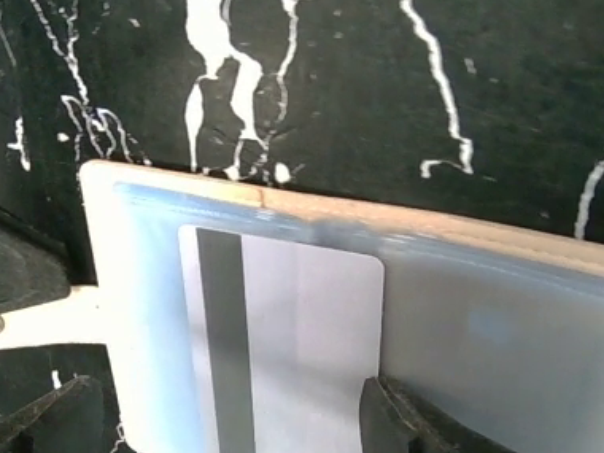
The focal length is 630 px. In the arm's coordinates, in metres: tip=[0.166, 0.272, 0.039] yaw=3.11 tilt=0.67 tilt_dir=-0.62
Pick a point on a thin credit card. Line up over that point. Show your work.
Thin credit card: pixel (283, 312)
Where the gripper would land: (276, 347)
Error right in the image ≈ 0.002 m
Error up in the image ≈ 0.011 m
Image right, in the arm's axes = (cos(yaw), sin(yaw)) = (cos(3.11), sin(3.11)) = (-1.000, 0.032)
Image up, in the arm's axes = (-sin(yaw), cos(yaw)) = (-0.032, -1.000)
Move = error right · image right + error up · image up = 0.002 · (-1.000, 0.032) + 0.011 · (-0.032, -1.000) = (-0.002, -0.011) m
Goal = tip + move = (0.166, 0.272) + (-0.002, -0.011) = (0.164, 0.261) m
Length of the move = √((-0.002)² + (-0.011)²) = 0.011 m
Lined up to begin with (within 0.02 m)? 0.011 < 0.02, so yes
